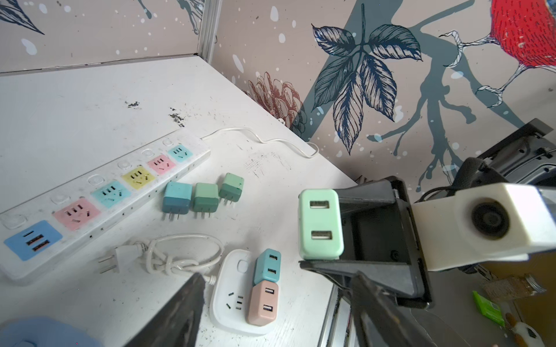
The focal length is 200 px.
Query: For a vector drawn from the light green plug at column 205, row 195 to the power strip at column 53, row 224 in image coordinates, does its horizontal component point right or left?
Result: Left
Query: If the aim is to nudge the power strip so it ends up nearer the light green plug, should the gripper contact the power strip on its left or right side from the camera's perspective?
Result: Left
Query: Towing the light green plug and the power strip away from the lens together, is the light green plug the trailing one?
Result: No
